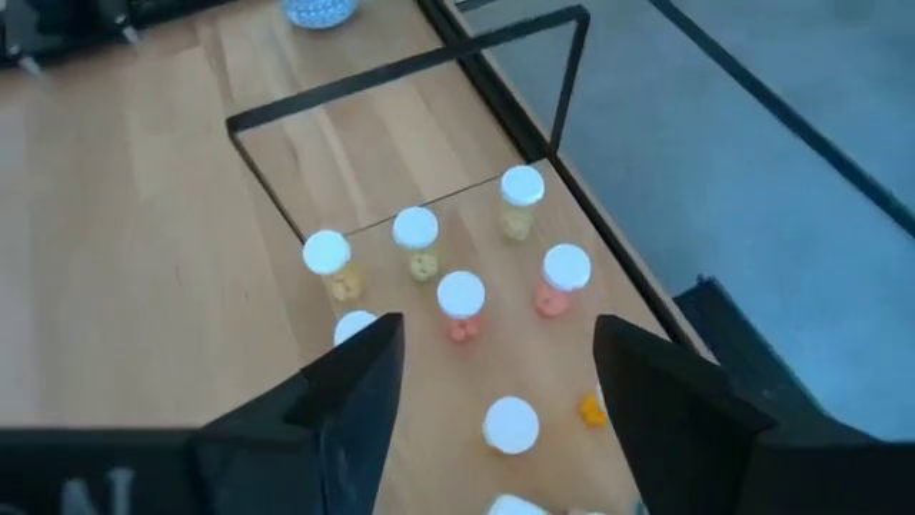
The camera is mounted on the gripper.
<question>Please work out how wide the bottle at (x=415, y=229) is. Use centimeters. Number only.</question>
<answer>2</answer>
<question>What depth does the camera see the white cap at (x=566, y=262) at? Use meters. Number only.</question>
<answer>0.26</answer>
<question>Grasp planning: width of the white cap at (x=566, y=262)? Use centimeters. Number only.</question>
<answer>3</answer>
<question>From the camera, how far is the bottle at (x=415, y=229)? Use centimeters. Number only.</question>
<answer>28</answer>
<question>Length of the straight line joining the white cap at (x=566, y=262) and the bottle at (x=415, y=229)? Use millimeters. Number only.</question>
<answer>90</answer>
